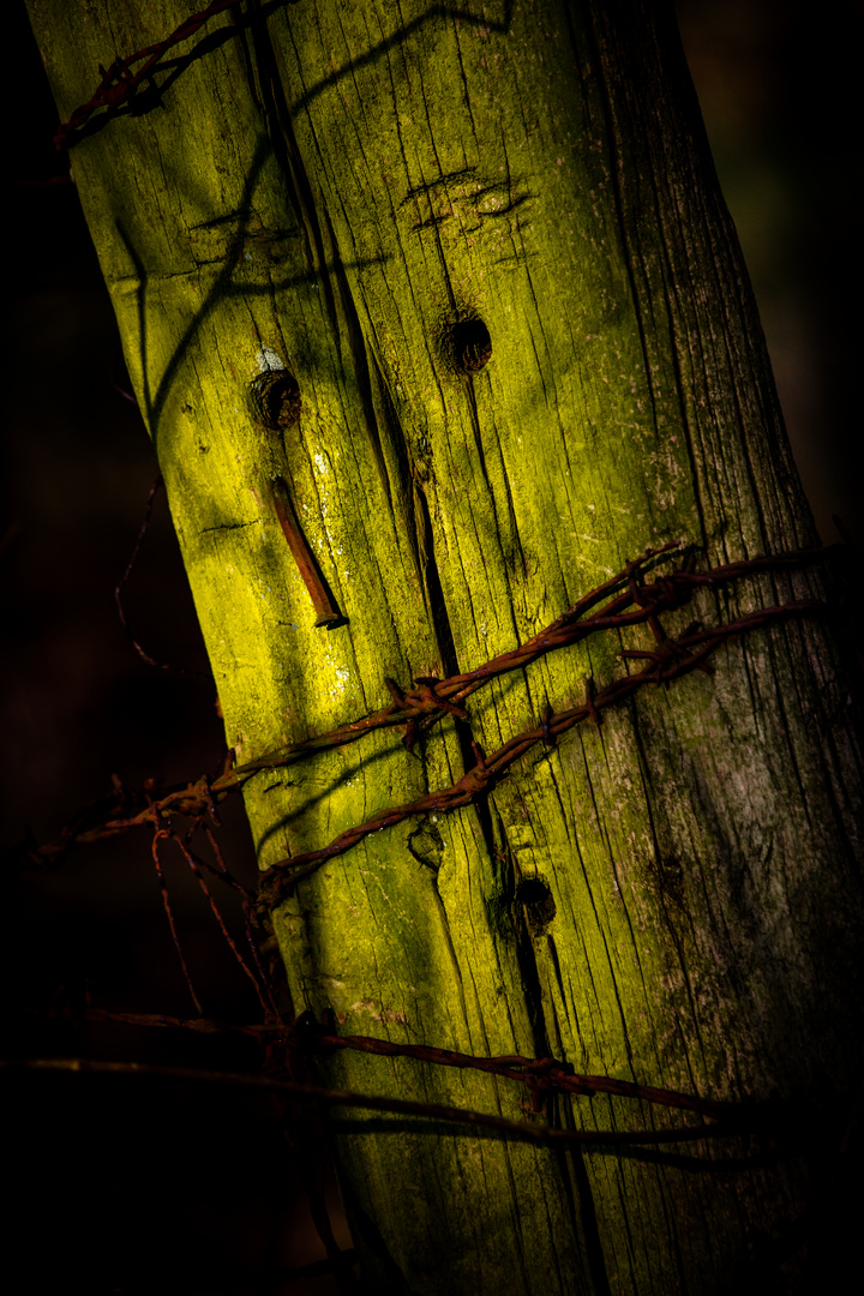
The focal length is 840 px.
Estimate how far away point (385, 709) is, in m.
0.184
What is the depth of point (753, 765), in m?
0.169
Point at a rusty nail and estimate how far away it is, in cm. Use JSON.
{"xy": [305, 557], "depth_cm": 18.7}
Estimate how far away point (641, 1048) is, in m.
0.172
